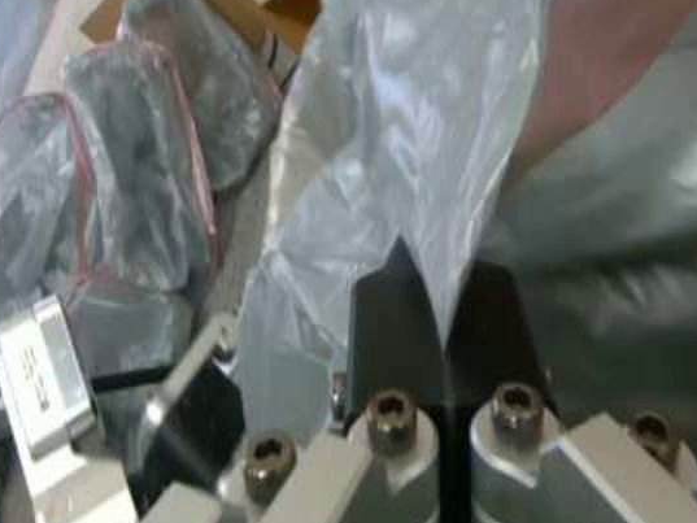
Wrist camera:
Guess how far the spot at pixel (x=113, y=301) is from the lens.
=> about 89.2 cm
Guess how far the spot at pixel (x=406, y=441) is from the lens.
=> about 9.3 cm
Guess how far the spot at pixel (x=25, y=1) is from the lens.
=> about 336.7 cm
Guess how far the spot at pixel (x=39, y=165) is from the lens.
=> about 104.0 cm
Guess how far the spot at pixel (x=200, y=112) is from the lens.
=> about 100.6 cm
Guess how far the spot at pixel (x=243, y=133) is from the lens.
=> about 99.4 cm
